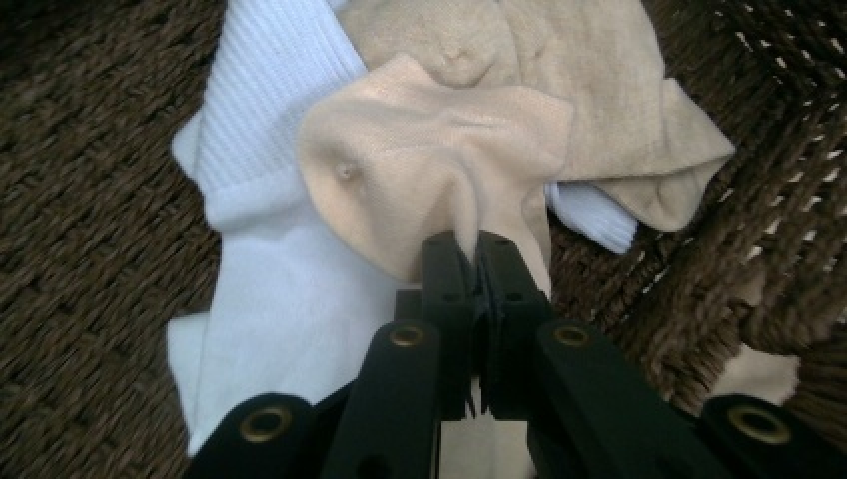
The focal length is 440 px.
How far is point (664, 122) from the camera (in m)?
0.172
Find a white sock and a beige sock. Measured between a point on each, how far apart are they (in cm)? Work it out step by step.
White sock: at (584, 206), depth ≈ 18.1 cm
Beige sock: at (430, 158), depth ≈ 11.1 cm
Gap across the image ≈ 6.6 cm
Depth gap = 18.1 − 11.1 = 7.0 cm
Straight-line distance = √(gap across the image² + depth gap²) = √(6.6² + 7.0²) = 9.6 cm
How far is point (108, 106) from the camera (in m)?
0.156
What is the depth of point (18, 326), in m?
0.145
